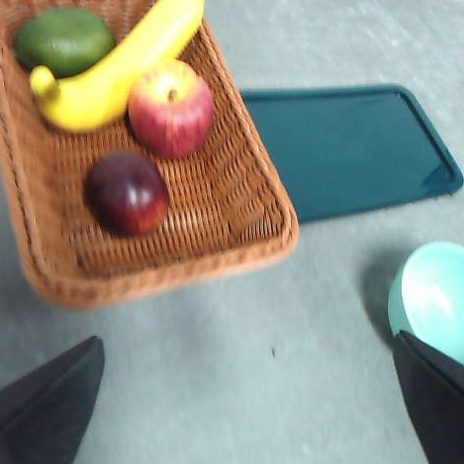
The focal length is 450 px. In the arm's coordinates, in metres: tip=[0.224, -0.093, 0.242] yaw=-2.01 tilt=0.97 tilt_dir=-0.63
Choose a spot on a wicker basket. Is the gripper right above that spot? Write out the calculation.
Wicker basket: pixel (254, 233)
Spot straight below the gripper: (162, 460)
Gap right in the image ~ 0.051 m
Gap up in the image ~ 0.163 m
Image right, in the arm's axes = (cos(yaw), sin(yaw)) = (cos(-2.01), sin(-2.01)) = (-0.425, -0.905)
Image up, in the arm's axes = (-sin(yaw), cos(yaw)) = (0.905, -0.425)
Move = gap right * image right + gap up * image up = 0.051 * (-0.425, -0.905) + 0.163 * (0.905, -0.425) = (0.126, -0.115) m
Target = tip + move = (0.224, -0.093) + (0.126, -0.115) = (0.350, -0.208) m
Length of the move = sqrt(0.126**2 + (-0.115)**2) = 0.171 m
Lined up (within 0.02 m)? 0.171 >= 0.02, so no
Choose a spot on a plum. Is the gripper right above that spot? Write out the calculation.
Plum: pixel (129, 190)
Spot straight below the gripper: (162, 460)
Gap right in the image ~ -0.050 m
Gap up in the image ~ 0.158 m
Image right, in the arm's axes = (cos(yaw), sin(yaw)) = (cos(-2.01), sin(-2.01)) = (-0.425, -0.905)
Image up, in the arm's axes = (-sin(yaw), cos(yaw)) = (0.905, -0.425)
Move = gap right * image right + gap up * image up = -0.050 * (-0.425, -0.905) + 0.158 * (0.905, -0.425) = (0.164, -0.022) m
Target = tip + move = (0.224, -0.093) + (0.164, -0.022) = (0.388, -0.115) m
Length of the move = sqrt(0.164**2 + (-0.022)**2) = 0.165 m
Lined up (within 0.02 m)? 0.165 >= 0.02, so no
